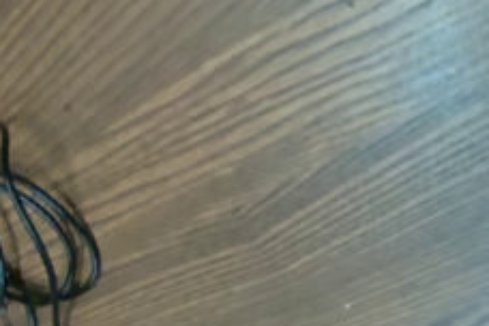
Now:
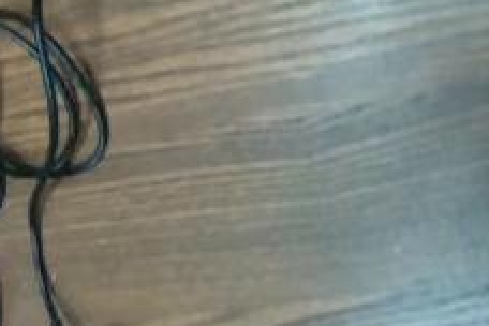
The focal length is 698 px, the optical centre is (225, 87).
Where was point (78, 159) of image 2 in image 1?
[82, 280]
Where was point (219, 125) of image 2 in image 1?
[179, 227]
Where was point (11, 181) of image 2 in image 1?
[39, 309]
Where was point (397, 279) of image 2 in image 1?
out of view
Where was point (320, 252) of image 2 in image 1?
[288, 321]
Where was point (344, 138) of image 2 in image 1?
[276, 217]
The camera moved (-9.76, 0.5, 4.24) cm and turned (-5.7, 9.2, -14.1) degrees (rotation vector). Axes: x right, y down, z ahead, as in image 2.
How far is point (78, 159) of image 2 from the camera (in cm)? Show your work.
In image 1: (82, 280)
Lens distortion: small
Without the rotation = (82, 280) rotated by (5.7, -9.2, 14.1) degrees = (-71, 160)
Shift in x = -71 - 78 = -149 px
Pixels from centre = -71 - 225 = -296 px
Depth = (focal length × move right - pixels from centre × move ahead) / shift = (698 × (-9.76) - (-296) × 4.24) / (-149) = (-6812.48 - (-1255.04)) / (-149) = -5557.44 / (-149) = 37.3 cm
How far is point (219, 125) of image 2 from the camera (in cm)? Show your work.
In image 1: (179, 227)
Lens distortion: small
Without the rotation = (179, 227) rotated by (5.7, -9.2, 14.1) degrees = (42, 130)
Shift in x = 42 - 219 = -177 px
Pixels from centre = 42 - 225 = -183 px
Depth = (focal length × move right - pixels from centre × move ahead) / shift = (698 × (-9.76) - (-183) × 4.24) / (-177) = (-6812.48 - (-775.92)) / (-177) = -6036.56 / (-177) = 34.1 cm
